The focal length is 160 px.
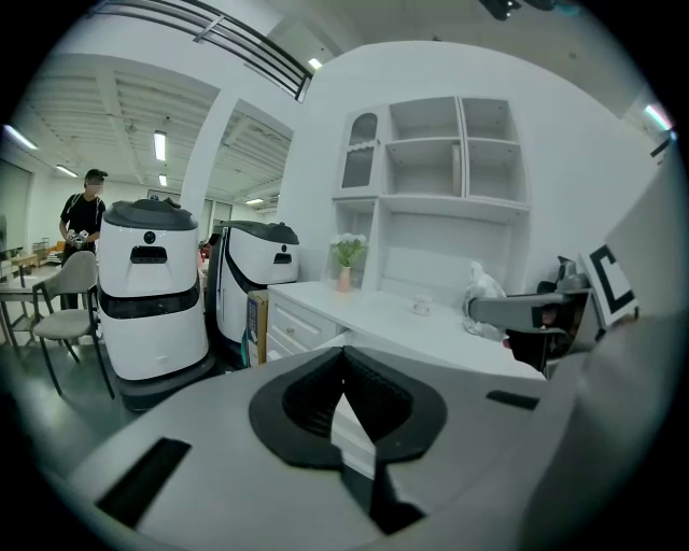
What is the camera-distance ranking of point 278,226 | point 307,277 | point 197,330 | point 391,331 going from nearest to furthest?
point 391,331, point 197,330, point 278,226, point 307,277

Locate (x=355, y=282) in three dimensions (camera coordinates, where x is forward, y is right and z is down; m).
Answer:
(0.871, 0.067, 0.053)

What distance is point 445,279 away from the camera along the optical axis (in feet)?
2.658

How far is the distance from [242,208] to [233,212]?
361mm

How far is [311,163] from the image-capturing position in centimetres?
135.6

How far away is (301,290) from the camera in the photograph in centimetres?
72.4

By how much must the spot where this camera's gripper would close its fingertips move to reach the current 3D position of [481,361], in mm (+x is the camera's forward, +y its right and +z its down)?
(195, 340, 170)

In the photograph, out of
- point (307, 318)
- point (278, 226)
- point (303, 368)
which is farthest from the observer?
point (278, 226)

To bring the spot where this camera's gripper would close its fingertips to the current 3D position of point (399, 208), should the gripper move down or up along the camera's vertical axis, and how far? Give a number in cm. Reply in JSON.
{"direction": "up", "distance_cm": 42.3}

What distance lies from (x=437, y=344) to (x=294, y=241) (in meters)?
1.107

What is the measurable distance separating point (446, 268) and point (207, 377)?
150.6 cm

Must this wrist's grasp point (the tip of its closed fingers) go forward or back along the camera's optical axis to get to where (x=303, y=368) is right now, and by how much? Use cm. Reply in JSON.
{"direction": "back", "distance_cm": 3.2}

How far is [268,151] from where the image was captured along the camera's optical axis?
2298 mm

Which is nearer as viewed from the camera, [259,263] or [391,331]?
[391,331]

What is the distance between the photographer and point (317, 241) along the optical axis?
1.310m

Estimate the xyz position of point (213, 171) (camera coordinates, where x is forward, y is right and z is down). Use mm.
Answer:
(2763, -2965, -2318)

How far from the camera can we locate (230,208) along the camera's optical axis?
4.180 m

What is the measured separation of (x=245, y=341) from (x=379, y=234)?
102.8 cm

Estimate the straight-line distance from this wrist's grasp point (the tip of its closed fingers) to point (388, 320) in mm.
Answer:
456

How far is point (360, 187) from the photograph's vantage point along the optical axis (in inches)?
31.90

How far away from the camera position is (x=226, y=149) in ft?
6.227

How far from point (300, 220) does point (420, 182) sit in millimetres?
1033

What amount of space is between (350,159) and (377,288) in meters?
0.795

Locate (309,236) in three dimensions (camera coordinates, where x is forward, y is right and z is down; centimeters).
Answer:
(136.2, -29.2, -31.5)

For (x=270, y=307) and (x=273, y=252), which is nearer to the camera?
(x=270, y=307)

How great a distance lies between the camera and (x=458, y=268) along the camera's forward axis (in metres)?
0.772
